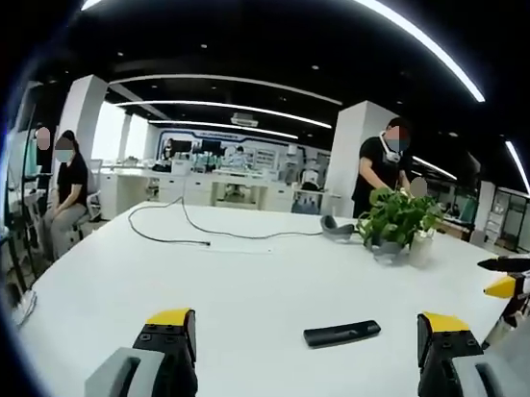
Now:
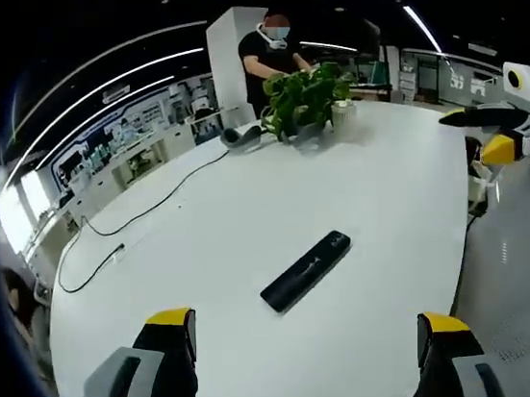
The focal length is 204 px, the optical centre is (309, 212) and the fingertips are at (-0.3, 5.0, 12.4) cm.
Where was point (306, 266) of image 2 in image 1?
[343, 331]
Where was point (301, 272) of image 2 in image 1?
[338, 332]
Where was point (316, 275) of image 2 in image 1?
[348, 339]
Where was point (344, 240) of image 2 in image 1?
[377, 329]
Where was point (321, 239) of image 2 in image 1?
[362, 322]
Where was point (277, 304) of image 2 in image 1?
[312, 342]
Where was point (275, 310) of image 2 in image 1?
[309, 345]
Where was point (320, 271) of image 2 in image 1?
[352, 338]
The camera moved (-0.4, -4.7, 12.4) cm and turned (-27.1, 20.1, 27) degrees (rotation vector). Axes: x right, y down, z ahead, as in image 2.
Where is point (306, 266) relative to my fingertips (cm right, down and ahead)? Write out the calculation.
In image 1: (343, 331)
Lens distortion: too large to triangulate
Depth by eye ≈ 26.4 cm
Right of the camera ≈ -0.4 cm
Down from the camera ≈ 7.3 cm
From the fingertips = (right, down, depth) - fingertips = (-0.4, 7.3, 26.4) - (-0.3, 5.0, 12.4) = (-0.1, 2.3, 14.0) cm
If I closed now, would that point be between the fingertips? no
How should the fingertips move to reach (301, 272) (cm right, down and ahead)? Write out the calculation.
In image 1: (338, 332)
Lens distortion: too large to triangulate
Depth by eye ≈ 25.8 cm
Right of the camera ≈ -1.0 cm
Down from the camera ≈ 7.8 cm
From the fingertips = (right, down, depth) - fingertips = (-1.0, 7.8, 25.8) - (-0.3, 5.0, 12.4) = (-0.7, 2.8, 13.4) cm
If I closed now, would that point be between the fingertips? no
